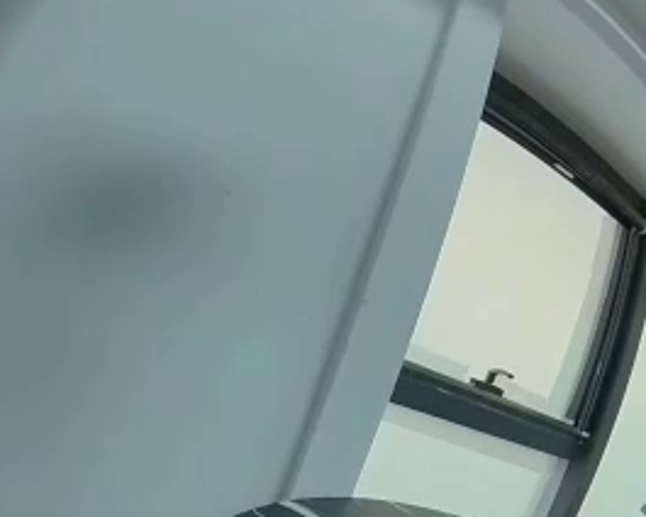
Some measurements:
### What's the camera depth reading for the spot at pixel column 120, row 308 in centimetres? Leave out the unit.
43.5

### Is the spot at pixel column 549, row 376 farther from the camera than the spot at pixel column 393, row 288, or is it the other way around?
spot at pixel column 549, row 376

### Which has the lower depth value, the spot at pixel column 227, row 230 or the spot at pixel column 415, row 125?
spot at pixel column 227, row 230

